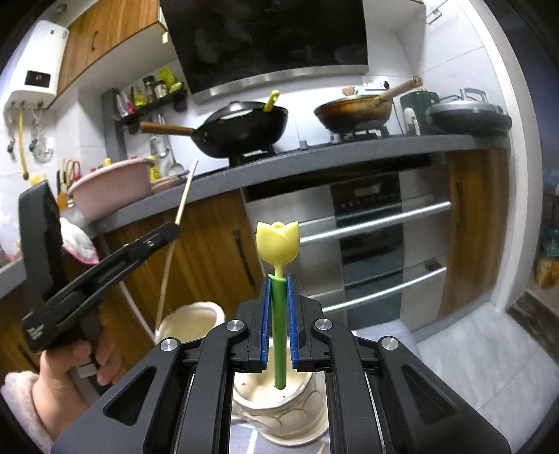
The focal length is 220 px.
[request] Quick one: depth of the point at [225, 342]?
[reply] 7.1 centimetres
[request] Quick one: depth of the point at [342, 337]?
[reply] 7.3 centimetres
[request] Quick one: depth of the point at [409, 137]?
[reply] 43.0 centimetres
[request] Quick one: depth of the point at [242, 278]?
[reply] 55.0 centimetres
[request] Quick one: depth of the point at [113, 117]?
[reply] 78.2 centimetres
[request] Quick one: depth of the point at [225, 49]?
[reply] 69.0 centimetres
